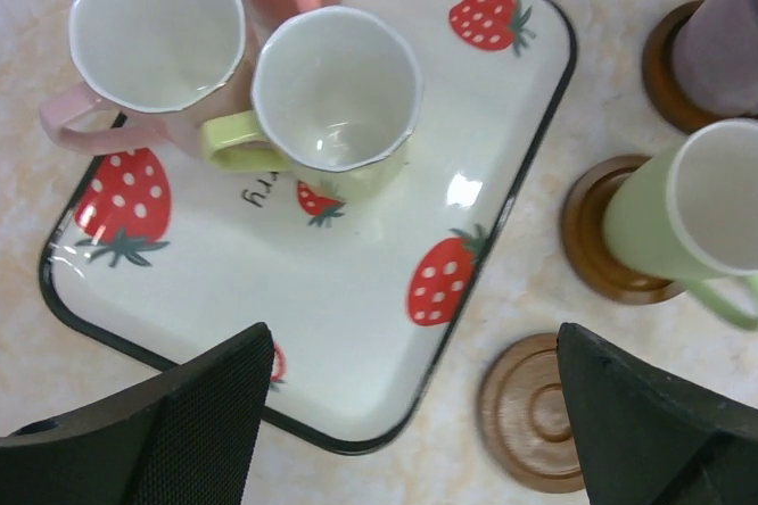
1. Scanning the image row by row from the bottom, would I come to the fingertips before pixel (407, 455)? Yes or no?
no
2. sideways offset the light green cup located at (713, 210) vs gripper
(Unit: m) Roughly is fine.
right 0.18
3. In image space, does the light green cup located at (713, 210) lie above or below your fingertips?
above
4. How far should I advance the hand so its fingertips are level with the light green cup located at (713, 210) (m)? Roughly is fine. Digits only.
0.14
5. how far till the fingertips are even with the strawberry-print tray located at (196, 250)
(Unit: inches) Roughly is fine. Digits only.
6
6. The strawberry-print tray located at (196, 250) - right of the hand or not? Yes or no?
no
